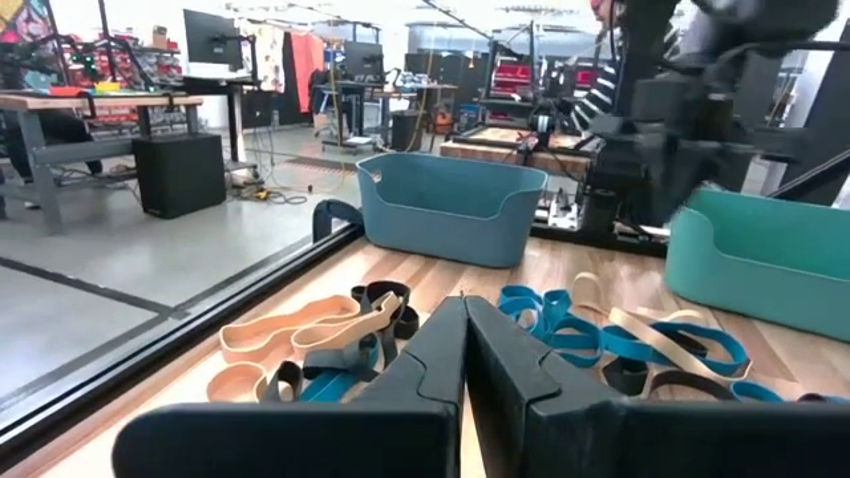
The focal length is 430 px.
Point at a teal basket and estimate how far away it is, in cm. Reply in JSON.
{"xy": [453, 197], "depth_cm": 76.7}
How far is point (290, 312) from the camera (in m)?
0.432
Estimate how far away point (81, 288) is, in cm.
222.2
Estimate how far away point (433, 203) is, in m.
0.779
